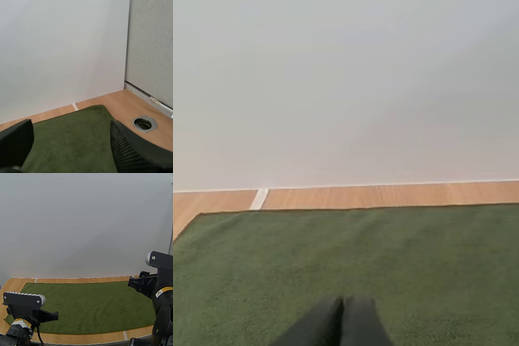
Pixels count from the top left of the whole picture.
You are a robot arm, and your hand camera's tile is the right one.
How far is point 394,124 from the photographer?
18.27 inches

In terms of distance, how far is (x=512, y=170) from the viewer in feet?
1.56

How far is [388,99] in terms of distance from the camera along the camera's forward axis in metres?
0.45

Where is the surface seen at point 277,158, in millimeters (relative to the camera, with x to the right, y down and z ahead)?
(-73, -14, 495)

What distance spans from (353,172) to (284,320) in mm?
213

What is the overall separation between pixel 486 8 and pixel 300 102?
0.650 ft

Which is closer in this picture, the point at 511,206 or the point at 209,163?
the point at 511,206

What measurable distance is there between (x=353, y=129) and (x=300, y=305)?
0.676 feet

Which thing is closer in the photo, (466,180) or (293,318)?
(293,318)

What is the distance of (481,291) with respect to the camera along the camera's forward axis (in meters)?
0.32

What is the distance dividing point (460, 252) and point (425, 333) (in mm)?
98

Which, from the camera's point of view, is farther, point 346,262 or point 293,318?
point 346,262

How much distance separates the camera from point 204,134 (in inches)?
19.26

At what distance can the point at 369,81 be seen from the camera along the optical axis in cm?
44.6

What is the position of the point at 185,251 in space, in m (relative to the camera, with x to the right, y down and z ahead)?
(-0.142, 0.070, 0.408)

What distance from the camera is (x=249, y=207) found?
47.7 centimetres

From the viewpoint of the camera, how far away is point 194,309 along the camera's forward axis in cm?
33.7
